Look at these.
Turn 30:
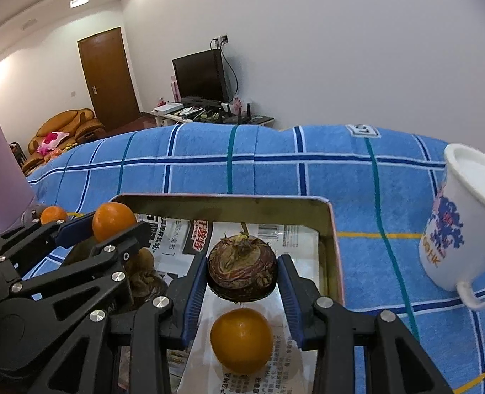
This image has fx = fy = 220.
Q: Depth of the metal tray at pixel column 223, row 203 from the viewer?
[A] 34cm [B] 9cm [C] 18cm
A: C
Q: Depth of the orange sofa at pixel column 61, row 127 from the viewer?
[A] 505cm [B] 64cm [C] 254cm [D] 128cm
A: C
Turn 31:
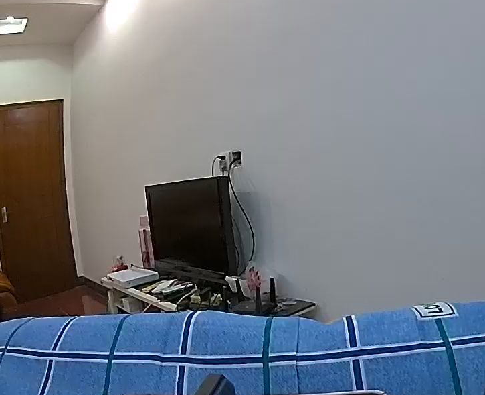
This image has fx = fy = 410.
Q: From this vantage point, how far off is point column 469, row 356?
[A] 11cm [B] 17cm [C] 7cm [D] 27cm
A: D
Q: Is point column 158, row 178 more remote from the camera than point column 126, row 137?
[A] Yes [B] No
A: B
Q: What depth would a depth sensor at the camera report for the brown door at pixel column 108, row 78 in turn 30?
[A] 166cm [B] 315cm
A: B
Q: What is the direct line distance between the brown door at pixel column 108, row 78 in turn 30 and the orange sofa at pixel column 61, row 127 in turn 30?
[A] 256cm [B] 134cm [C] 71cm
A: B
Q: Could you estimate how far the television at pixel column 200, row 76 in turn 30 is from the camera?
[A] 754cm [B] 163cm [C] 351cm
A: B
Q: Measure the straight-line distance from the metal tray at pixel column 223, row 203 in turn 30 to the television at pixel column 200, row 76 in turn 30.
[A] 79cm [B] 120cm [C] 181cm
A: C
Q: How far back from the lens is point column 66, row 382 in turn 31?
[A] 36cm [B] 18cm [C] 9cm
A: A
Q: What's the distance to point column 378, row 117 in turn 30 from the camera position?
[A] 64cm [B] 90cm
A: B
